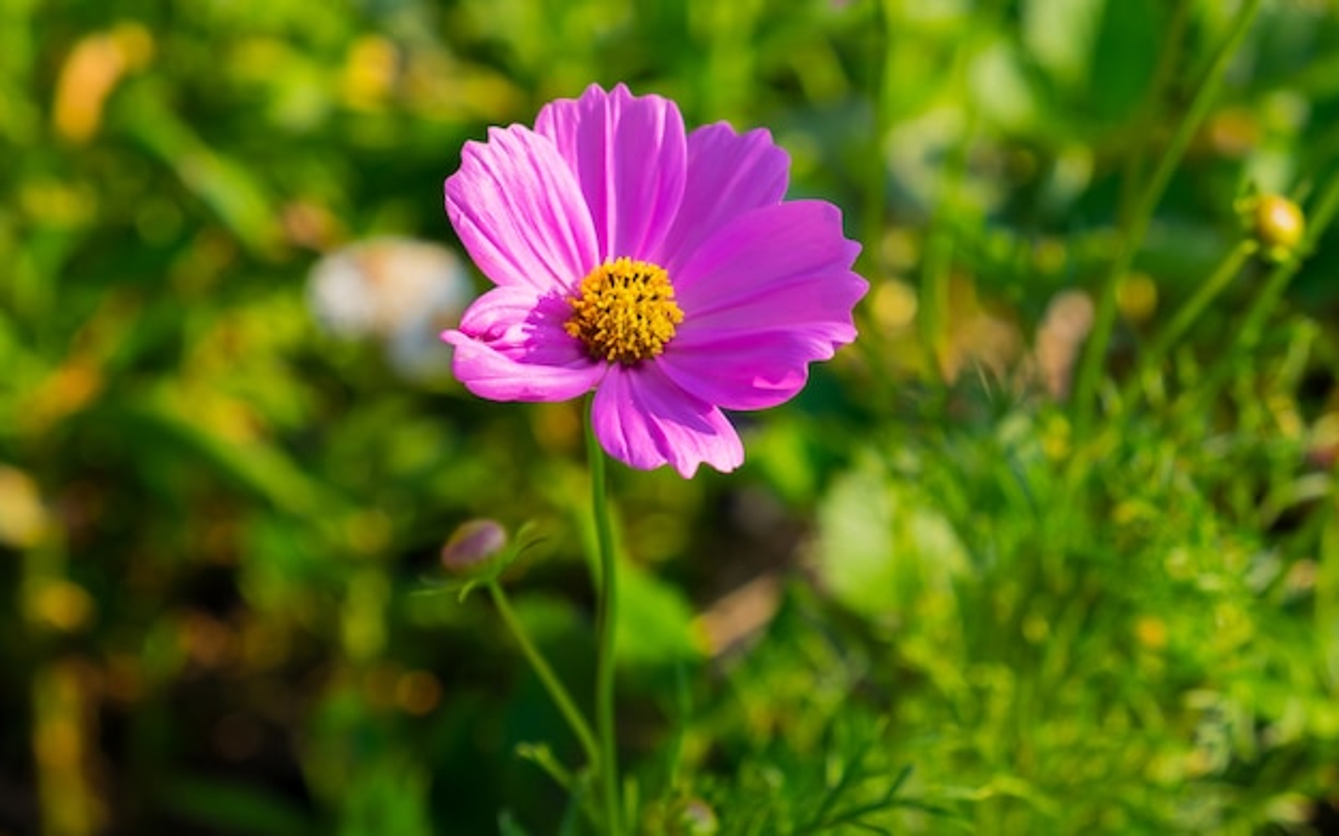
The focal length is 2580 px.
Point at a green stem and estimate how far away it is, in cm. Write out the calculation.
Pixel: (546, 674)
Edge pixels: (488, 582), (597, 762)
Size in pixels = √((597 - 488)² + (762 - 582)²) = 210 px
Physical size ≈ 3.3 cm
Depth = focal length · physical size / size in pixels = 2580 · 3.3 / 210 = 40.5 cm
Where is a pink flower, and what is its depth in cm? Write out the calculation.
Pixel: (644, 274)
Edge pixels: (448, 193), (833, 351)
Size in pixels = √((833 - 448)² + (351 - 193)²) = 416 px
Physical size ≈ 6.6 cm
Depth = focal length · physical size / size in pixels = 2580 · 6.6 / 416 = 40.9 cm
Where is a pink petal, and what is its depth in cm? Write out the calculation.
Pixel: (764, 306)
Edge pixels: (696, 394), (837, 210)
Size in pixels = √((837 - 696)² + (394 - 210)²) = 232 px
Physical size ≈ 3.6 cm
Depth = focal length · physical size / size in pixels = 2580 · 3.6 / 232 = 40.0 cm
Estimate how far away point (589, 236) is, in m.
0.417
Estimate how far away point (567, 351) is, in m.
0.411
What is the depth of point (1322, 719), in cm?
50.5
